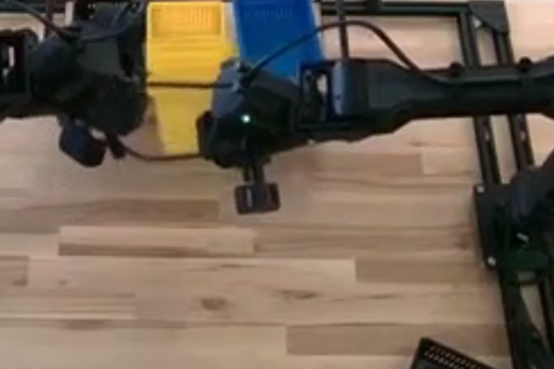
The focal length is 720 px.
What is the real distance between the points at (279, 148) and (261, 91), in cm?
11.0
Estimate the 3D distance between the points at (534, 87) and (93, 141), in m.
0.468
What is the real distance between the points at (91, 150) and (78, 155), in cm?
1.9
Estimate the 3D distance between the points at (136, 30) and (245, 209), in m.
0.236
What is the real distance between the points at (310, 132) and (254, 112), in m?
0.060
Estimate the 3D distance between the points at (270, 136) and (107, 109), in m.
0.181
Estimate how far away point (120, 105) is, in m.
0.783
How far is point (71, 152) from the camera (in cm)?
85.9
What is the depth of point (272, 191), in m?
0.838
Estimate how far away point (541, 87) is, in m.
0.653
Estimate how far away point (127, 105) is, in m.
0.781
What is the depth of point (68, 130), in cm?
86.0
